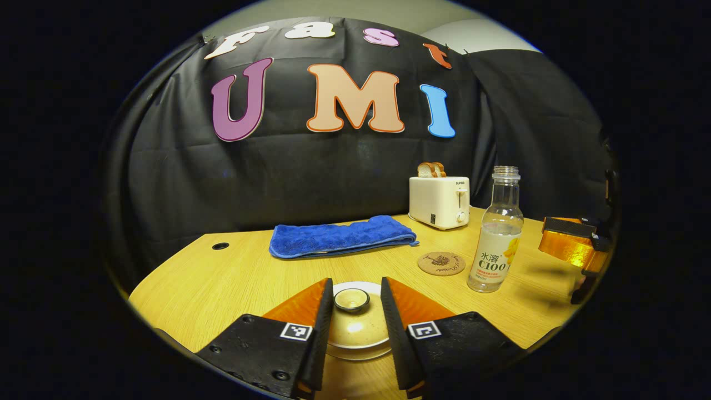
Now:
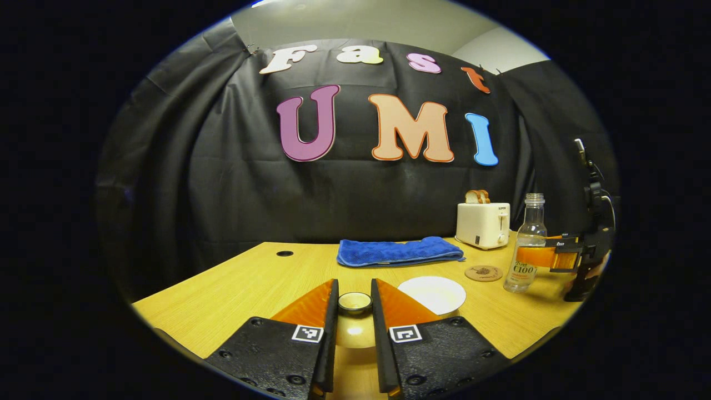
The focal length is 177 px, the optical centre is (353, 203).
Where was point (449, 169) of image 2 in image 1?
[398, 140]
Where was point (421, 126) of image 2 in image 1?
[367, 95]
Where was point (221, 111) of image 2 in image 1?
[160, 101]
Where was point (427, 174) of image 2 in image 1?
[373, 146]
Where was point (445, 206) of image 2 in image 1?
[395, 181]
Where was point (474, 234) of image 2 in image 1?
[429, 211]
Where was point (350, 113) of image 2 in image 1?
[286, 85]
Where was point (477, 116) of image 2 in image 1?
[433, 88]
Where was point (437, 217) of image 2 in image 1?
[386, 193]
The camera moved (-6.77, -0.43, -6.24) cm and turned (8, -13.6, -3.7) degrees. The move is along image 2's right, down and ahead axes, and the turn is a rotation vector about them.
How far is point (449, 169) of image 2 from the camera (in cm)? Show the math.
In image 1: (398, 140)
Lens distortion: too large to triangulate
Depth ≈ 61.7 cm
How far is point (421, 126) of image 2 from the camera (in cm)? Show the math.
In image 1: (367, 95)
Lens distortion: too large to triangulate
Depth ≈ 60.1 cm
